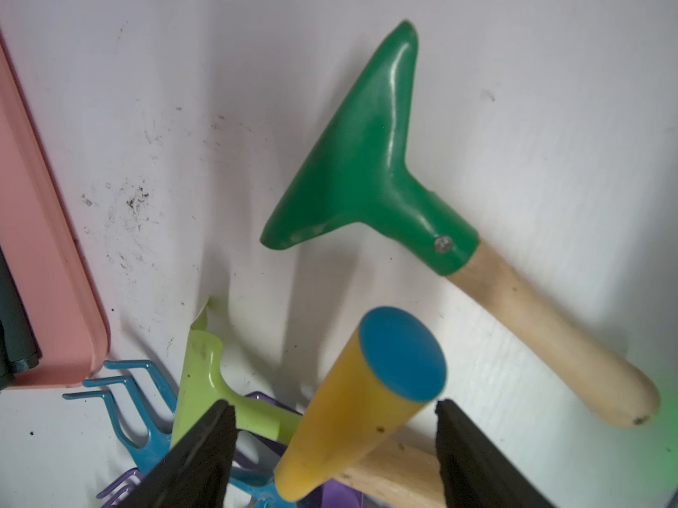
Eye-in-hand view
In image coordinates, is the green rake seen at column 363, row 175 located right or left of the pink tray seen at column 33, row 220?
right

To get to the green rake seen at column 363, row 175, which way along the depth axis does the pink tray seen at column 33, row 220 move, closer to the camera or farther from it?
closer

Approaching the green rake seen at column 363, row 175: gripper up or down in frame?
up

